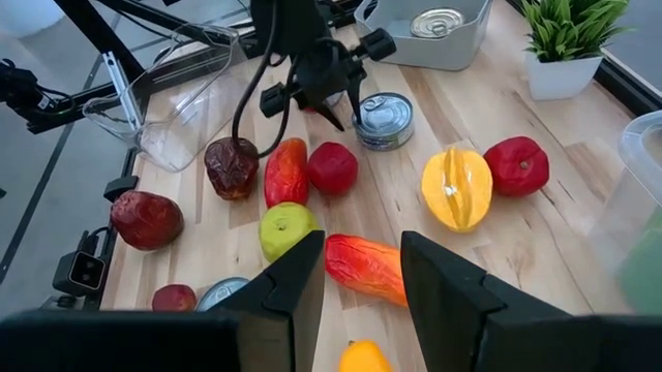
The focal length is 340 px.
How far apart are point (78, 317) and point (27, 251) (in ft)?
7.773

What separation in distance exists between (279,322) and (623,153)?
28.4 centimetres

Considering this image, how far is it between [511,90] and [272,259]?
40.7cm

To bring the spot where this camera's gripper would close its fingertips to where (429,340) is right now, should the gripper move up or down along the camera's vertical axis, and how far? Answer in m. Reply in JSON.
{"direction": "down", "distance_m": 0.019}

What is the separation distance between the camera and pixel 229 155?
456 mm

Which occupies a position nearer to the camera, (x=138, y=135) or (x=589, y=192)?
(x=589, y=192)

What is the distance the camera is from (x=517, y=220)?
372 mm

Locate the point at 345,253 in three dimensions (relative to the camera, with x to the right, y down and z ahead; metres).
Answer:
(0.014, 0.067, 0.344)

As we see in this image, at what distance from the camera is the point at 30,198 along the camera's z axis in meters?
2.017

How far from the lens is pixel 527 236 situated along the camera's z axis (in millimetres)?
360

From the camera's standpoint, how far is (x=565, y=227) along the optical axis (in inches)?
14.00

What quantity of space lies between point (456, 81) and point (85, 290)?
1.976 feet

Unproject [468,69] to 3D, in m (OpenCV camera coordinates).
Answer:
(0.215, -0.186, 0.528)

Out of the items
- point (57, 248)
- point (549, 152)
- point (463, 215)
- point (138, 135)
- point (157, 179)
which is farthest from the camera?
point (57, 248)

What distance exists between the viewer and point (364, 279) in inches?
12.95

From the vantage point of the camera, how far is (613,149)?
0.393 metres

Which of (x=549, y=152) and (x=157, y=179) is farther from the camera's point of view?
(x=157, y=179)

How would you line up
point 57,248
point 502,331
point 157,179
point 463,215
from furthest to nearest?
1. point 57,248
2. point 157,179
3. point 463,215
4. point 502,331

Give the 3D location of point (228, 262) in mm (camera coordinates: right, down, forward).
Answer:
(-133, 97, 430)

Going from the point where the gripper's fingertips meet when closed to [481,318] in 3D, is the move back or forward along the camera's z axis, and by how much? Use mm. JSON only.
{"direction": "back", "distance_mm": 50}

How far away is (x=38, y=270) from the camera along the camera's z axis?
1.669 meters

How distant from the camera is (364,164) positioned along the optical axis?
46.9cm

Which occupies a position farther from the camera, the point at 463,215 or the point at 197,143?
the point at 197,143

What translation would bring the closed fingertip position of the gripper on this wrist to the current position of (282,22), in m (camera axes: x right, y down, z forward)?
(-0.055, -0.169, 0.196)

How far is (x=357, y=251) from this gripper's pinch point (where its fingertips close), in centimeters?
23.7

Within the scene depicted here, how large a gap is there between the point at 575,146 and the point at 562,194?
7.6cm

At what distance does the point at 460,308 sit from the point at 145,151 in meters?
0.589
